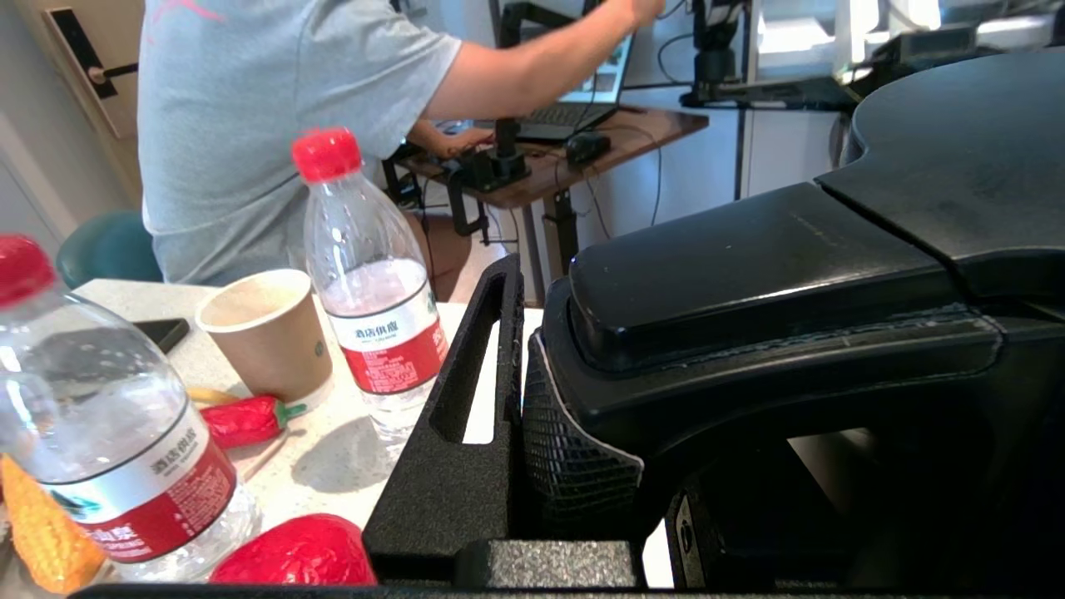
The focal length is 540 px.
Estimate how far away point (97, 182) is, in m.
1.65
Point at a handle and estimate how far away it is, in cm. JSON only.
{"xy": [99, 76], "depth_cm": 159.6}
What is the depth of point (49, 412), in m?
0.21
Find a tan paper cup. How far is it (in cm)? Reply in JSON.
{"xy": [266, 332], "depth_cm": 37.1}
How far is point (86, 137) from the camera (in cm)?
163.0
